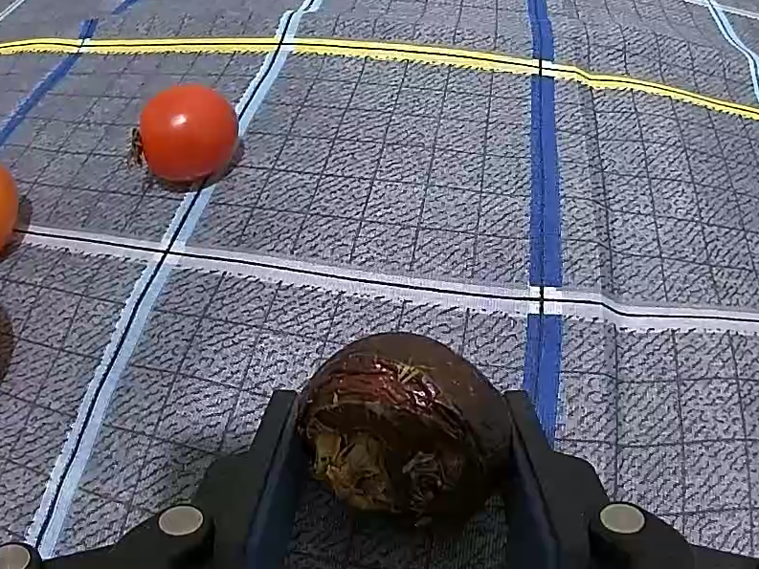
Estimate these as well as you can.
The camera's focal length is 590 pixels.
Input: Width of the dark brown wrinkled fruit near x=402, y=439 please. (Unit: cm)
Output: 3.7cm wide.
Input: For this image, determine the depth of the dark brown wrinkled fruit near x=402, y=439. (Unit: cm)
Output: Somewhere near 9.1cm.
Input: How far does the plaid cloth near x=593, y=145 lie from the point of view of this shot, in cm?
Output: Its depth is about 18.6cm.
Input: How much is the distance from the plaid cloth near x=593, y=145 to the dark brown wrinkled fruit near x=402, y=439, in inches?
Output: They're about 5.2in apart.
